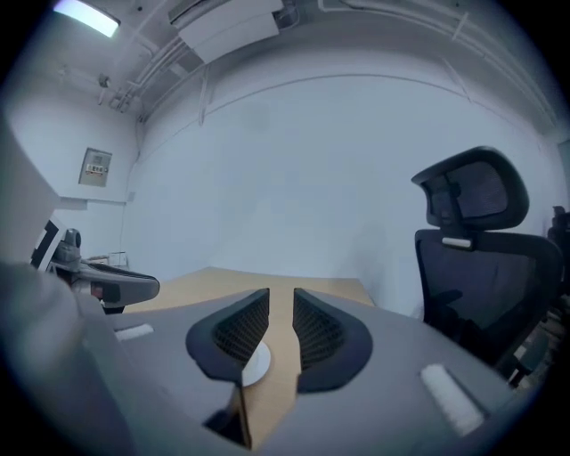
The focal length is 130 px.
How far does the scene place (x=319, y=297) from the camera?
8.8 centimetres

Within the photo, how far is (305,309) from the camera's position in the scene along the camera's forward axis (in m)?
0.087

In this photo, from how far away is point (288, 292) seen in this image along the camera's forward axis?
1.687 feet

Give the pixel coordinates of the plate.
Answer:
[257,363]

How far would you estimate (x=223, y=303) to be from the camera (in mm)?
74

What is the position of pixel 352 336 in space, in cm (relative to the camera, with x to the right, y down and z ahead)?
(3.0, 4.9, 4.6)

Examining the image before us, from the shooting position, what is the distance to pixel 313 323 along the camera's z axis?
0.251 ft

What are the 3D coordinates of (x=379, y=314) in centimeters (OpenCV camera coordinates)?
(5.4, 5.1, 5.8)

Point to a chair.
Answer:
(481,259)

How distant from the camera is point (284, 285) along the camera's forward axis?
0.570m

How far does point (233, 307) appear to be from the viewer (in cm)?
7.1

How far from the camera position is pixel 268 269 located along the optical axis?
0.655 meters
